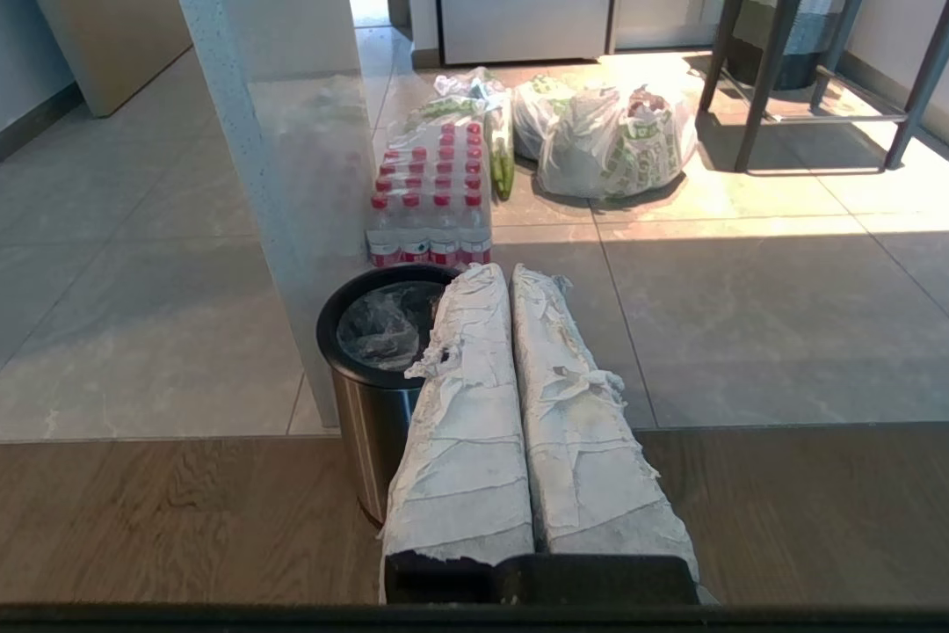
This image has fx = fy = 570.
Pushing the trash bag at (619,141) to the bin at (378,394) moves it, in depth from the camera, closer
From the camera's view, relative to the bin at (378,394), the trash bag at (619,141) is on the right.
Sliding the bin at (378,394) over to the trash bag at (619,141) would move it in the image in this vertical direction: up.
